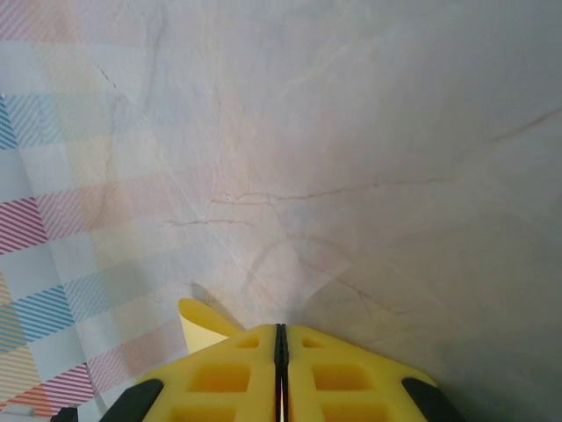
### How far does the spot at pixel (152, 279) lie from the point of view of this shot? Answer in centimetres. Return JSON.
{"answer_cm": 18.2}

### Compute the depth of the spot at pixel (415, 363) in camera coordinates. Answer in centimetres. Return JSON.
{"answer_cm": 6.6}

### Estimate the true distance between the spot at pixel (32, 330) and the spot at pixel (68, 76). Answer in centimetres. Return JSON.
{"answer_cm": 60.3}

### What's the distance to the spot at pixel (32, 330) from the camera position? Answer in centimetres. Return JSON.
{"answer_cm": 62.0}

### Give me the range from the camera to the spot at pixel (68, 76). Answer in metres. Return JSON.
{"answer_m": 0.202}

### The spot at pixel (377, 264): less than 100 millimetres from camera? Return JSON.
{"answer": true}

